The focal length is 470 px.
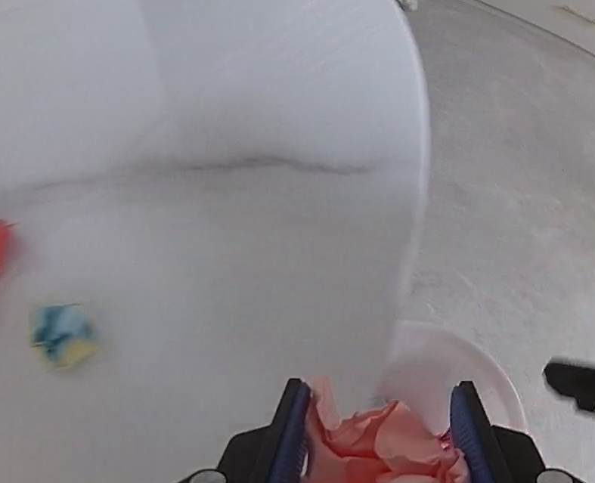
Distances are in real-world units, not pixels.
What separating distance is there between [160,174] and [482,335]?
88.8cm

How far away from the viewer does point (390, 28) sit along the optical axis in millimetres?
375

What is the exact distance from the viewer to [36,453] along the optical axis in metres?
0.211

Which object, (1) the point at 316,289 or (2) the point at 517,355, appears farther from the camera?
(2) the point at 517,355

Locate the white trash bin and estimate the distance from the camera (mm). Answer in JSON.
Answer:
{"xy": [491, 377], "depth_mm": 432}

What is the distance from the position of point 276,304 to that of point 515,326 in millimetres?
914

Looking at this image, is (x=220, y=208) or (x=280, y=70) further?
(x=280, y=70)

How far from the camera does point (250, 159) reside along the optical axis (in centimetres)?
30.1

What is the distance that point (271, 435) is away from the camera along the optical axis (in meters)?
0.090

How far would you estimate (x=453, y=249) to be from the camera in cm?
110.3

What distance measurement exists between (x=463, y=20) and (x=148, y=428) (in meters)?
1.879

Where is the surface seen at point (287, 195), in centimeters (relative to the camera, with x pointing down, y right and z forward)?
(-2.8, -0.6, 28.3)

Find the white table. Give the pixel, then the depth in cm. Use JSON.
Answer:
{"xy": [196, 111], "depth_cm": 33.2}

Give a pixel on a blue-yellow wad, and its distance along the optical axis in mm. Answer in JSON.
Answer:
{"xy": [61, 335], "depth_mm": 220}

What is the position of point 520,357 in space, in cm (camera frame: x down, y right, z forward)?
(26.0, 50.2, 94.3)

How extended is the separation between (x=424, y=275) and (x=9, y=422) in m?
0.974

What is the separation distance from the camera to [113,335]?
0.800 ft

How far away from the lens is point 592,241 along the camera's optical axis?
108.2 cm

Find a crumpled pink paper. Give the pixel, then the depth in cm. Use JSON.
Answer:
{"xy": [386, 474], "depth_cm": 9.8}

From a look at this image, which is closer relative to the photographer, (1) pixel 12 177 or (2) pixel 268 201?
(2) pixel 268 201

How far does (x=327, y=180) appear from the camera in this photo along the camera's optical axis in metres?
0.288
